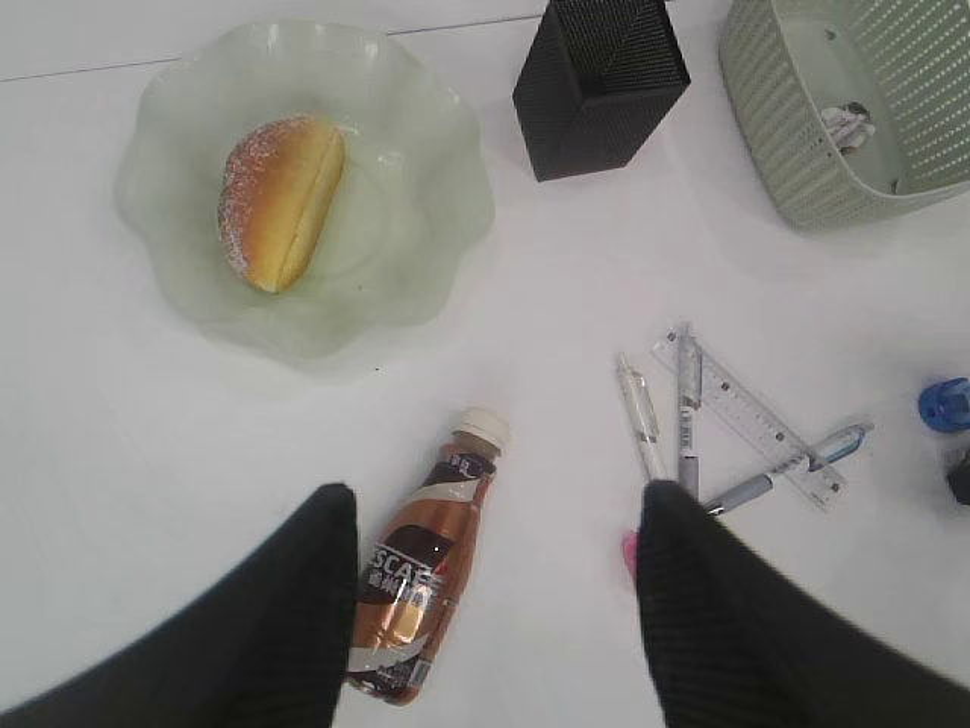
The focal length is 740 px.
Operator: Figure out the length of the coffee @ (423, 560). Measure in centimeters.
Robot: Roughly 16.3 cm.
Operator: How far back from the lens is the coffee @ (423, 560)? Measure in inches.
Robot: Close to 16.0 in.
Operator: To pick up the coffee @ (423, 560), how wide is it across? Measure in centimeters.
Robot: Around 5.3 cm across.
